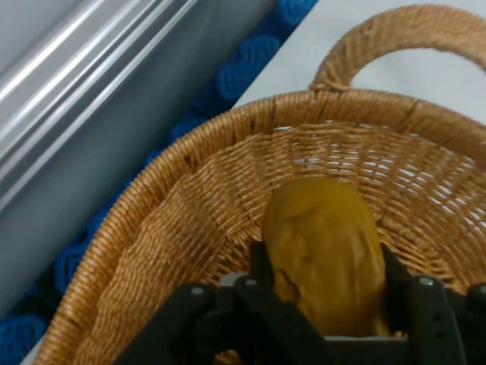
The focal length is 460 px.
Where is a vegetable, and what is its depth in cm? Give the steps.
Position in the image: (326, 251)
Opposite edges: (270, 261), (383, 254)
Apparent span = √((383 − 270)² + (261 − 254)²) = 113 px
Physical span ≈ 3.8 cm
Depth = focal length × physical span / apparent span = 460 × 3.8 / 113 = 15.5 cm
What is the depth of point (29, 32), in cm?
40.4
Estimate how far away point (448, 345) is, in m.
0.10
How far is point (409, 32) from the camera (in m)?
0.22
